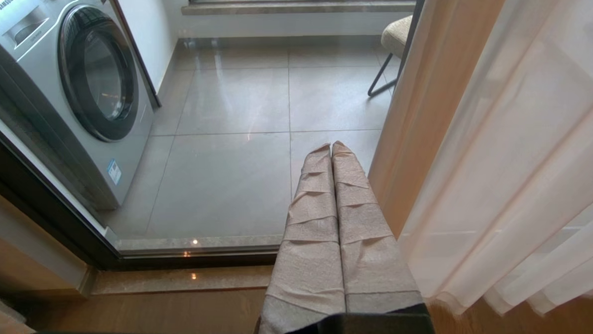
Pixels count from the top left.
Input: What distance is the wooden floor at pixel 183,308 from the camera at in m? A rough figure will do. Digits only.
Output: 1.09
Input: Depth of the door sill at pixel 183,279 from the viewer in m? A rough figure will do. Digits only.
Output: 1.15
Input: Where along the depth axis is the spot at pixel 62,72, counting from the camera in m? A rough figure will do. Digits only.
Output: 0.95
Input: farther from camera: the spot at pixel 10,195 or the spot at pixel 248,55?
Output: spot at pixel 248,55
